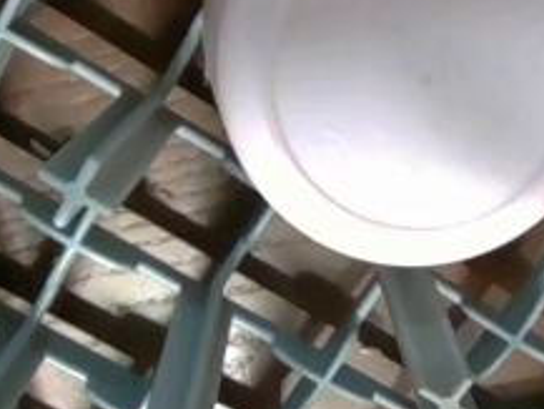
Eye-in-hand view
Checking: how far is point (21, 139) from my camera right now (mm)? 227
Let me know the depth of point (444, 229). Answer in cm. 11.8
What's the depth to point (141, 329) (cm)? 24.2
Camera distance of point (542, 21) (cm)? 10.9
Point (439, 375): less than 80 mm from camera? No.
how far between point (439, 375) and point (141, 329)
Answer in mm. 119
